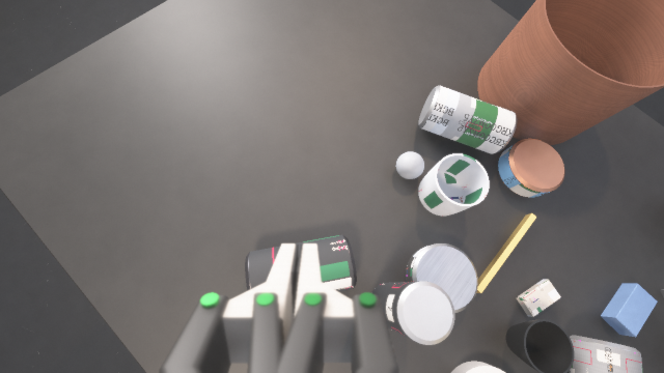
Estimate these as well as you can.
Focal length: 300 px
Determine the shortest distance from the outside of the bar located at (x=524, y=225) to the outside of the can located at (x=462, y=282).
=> 0.8 centimetres
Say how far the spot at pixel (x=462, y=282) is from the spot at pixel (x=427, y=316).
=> 13.5 centimetres
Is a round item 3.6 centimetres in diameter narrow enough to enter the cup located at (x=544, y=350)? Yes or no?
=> yes
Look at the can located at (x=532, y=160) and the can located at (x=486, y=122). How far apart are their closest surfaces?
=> 1.4 centimetres
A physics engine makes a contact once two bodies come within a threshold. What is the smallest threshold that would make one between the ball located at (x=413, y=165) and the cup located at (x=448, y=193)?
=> 0.7 centimetres
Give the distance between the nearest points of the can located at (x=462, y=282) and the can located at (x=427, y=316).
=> 0.6 centimetres
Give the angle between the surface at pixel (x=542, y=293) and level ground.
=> 0 deg
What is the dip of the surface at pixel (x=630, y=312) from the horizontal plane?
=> 0 deg
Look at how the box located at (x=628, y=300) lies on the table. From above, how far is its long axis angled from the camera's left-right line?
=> 42 deg
